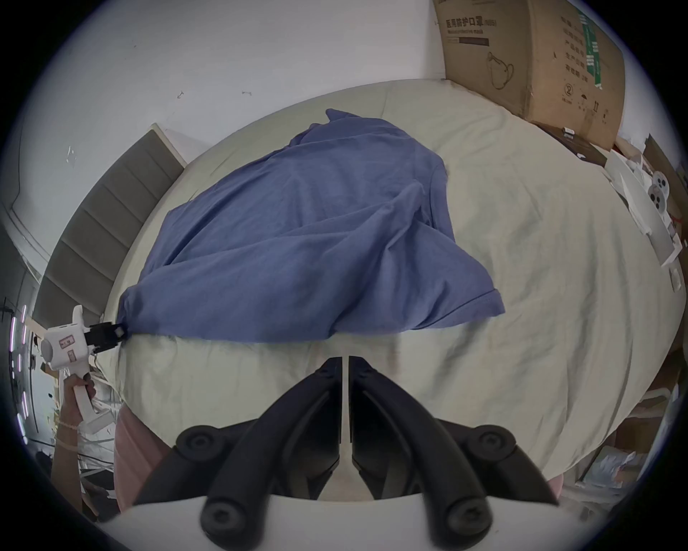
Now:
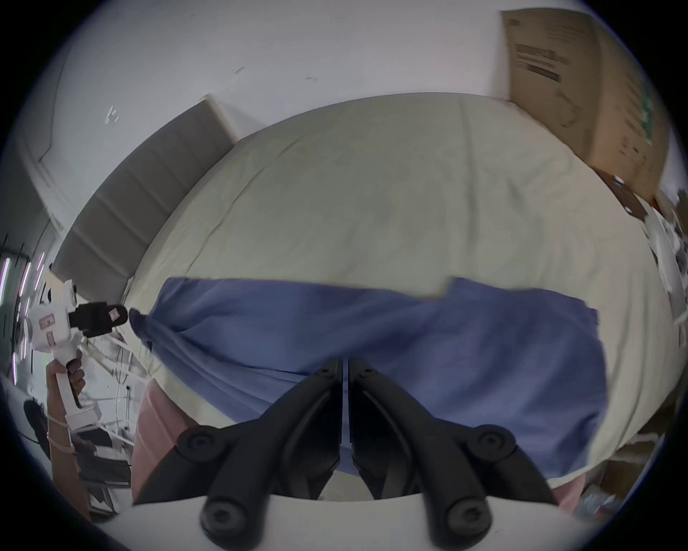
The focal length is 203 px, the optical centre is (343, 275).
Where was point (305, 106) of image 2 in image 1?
[244, 120]
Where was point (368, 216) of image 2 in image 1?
[259, 220]
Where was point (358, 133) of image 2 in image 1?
[276, 140]
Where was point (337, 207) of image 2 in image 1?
[238, 217]
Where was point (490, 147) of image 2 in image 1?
[402, 122]
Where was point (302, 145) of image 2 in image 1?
[230, 162]
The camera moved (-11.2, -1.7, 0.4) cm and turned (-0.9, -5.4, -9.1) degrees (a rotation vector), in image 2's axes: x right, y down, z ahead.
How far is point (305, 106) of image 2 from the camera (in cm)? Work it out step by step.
In image 1: (244, 120)
Lens distortion: too large to triangulate
Estimated depth ≈ 77.5 cm
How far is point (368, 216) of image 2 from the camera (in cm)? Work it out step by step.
In image 1: (259, 220)
Lens distortion: too large to triangulate
Estimated depth ≈ 26.7 cm
